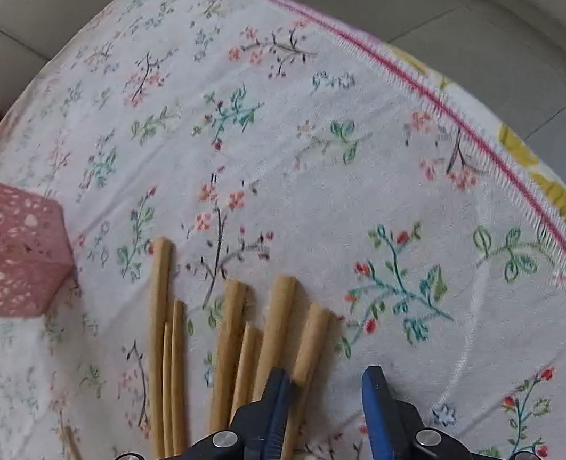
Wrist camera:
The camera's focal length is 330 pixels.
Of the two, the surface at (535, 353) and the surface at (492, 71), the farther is the surface at (492, 71).
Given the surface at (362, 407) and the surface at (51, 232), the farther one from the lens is the surface at (51, 232).
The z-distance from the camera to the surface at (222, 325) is 5 inches.
